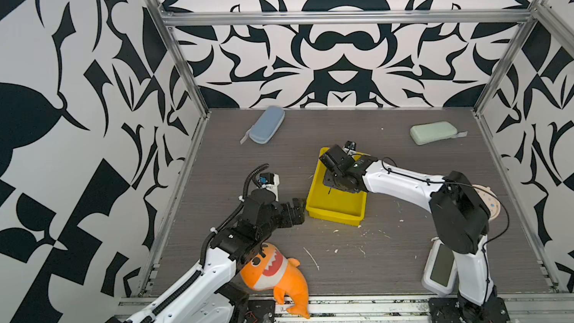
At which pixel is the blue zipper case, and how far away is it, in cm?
(263, 129), 113.9 cm
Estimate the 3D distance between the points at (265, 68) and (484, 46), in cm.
81.8
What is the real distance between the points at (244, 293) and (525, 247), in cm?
81.4
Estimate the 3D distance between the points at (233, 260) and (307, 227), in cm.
37.2
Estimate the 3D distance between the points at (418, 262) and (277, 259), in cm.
40.8
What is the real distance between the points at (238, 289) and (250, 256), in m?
0.146
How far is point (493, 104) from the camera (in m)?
1.192
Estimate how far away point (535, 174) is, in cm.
94.6
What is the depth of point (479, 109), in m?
1.254
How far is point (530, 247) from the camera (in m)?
0.877
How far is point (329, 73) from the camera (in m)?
1.156
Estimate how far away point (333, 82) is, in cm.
117.5
